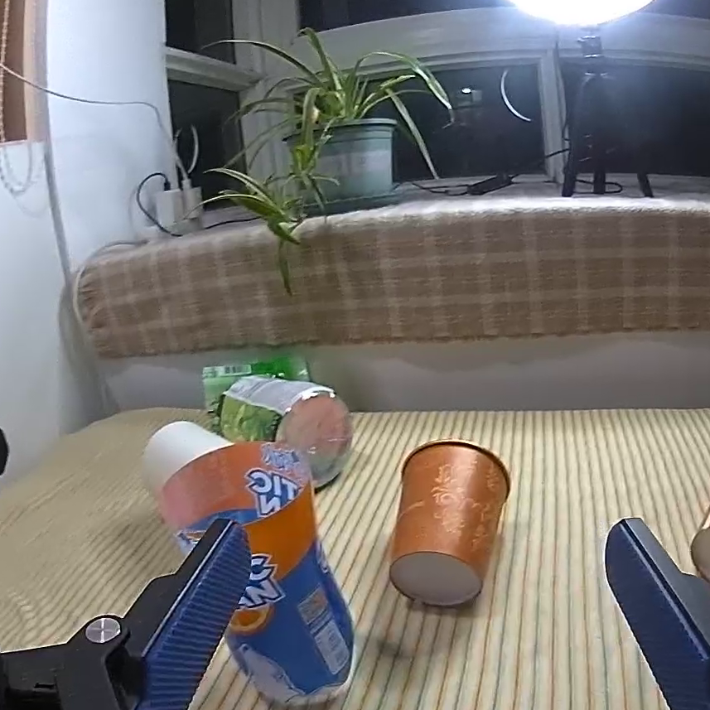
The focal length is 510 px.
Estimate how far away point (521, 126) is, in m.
1.137
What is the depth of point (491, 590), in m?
0.288
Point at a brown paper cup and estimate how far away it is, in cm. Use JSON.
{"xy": [454, 484], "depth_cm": 29.1}
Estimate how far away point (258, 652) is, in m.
0.194
